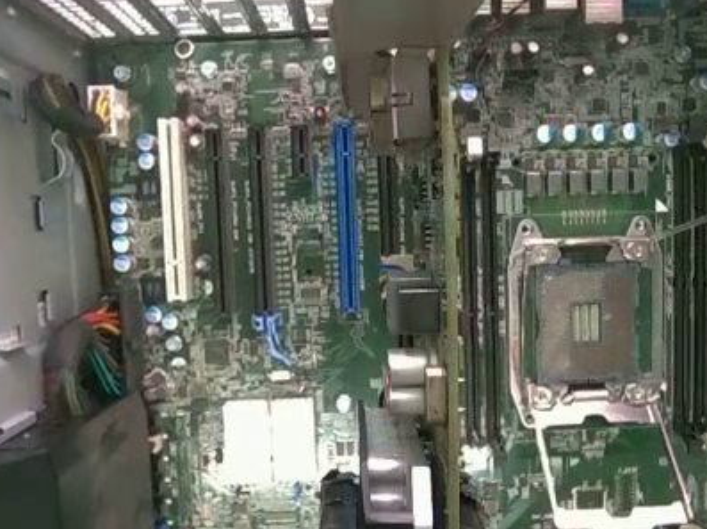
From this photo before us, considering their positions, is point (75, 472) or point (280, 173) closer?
point (75, 472)

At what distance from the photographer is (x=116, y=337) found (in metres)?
0.320

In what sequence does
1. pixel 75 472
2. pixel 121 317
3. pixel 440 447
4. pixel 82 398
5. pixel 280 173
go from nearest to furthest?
pixel 440 447 → pixel 75 472 → pixel 82 398 → pixel 121 317 → pixel 280 173

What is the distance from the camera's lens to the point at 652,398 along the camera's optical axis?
0.340 m

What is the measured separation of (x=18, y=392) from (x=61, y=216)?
8.3 centimetres

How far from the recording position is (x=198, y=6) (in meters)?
0.293

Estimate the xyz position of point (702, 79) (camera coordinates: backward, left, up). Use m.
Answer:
(-0.331, -0.165, 0.088)

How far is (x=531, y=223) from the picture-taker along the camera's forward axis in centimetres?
34.0

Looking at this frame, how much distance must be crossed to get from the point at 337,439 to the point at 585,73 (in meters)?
0.211

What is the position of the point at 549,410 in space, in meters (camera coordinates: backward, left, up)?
(-0.336, -0.095, -0.071)

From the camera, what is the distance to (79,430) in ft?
0.833

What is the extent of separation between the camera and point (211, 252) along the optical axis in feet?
1.118

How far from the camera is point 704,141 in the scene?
0.327m

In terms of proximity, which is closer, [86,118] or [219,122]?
[86,118]

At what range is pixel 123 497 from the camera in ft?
0.960

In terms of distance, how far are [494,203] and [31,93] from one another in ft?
0.678

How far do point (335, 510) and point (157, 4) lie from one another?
0.229m

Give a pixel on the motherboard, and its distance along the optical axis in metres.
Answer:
(310, 260), 0.342 metres
